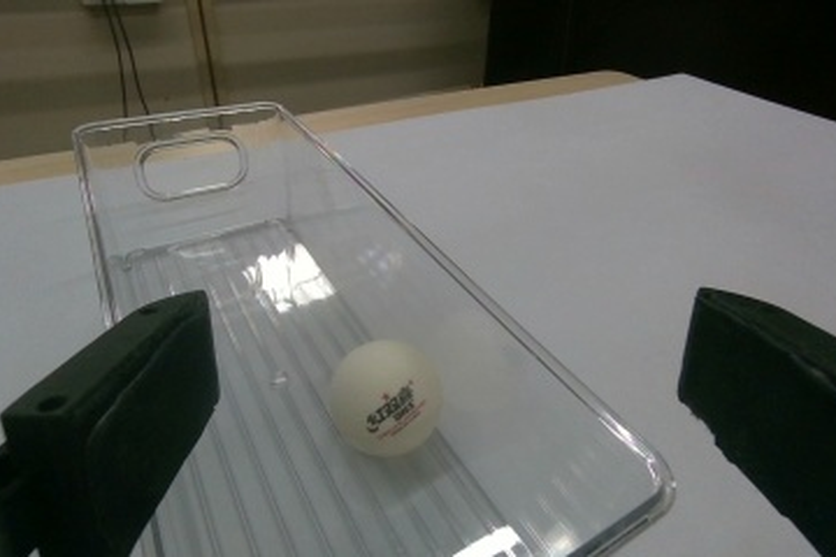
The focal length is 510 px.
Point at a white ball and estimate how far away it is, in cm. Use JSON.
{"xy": [384, 388], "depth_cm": 16.5}
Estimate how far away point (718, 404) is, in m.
0.075
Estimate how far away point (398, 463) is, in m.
0.189
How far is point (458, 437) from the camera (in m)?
0.198
